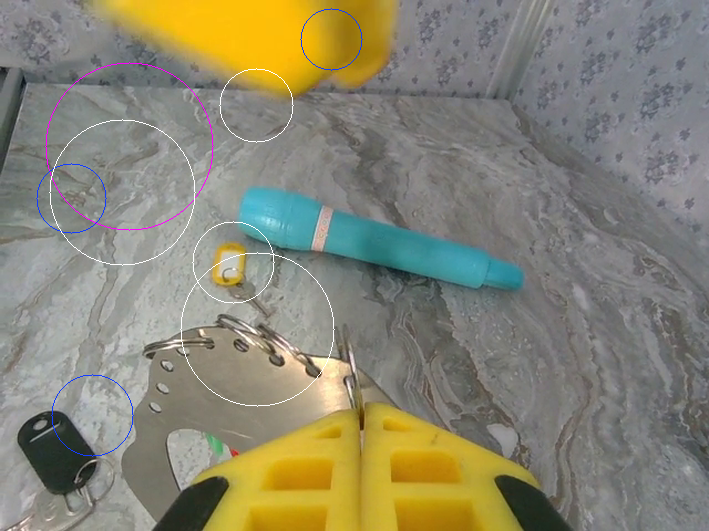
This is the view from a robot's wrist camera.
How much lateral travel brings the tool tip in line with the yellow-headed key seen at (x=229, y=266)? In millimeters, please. left by 94
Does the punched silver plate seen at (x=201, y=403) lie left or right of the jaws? left
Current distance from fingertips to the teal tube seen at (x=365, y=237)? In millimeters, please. 251
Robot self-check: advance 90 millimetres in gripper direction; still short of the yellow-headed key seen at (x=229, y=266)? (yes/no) yes
